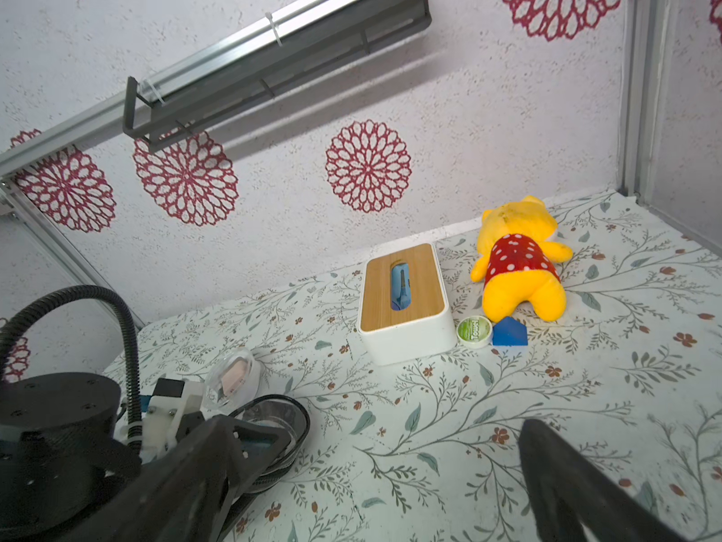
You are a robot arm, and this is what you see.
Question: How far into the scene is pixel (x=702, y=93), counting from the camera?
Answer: 369 mm.

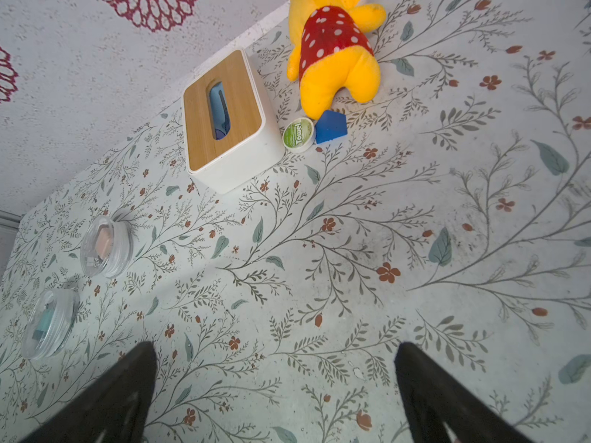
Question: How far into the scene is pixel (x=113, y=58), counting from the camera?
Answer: 450 mm.

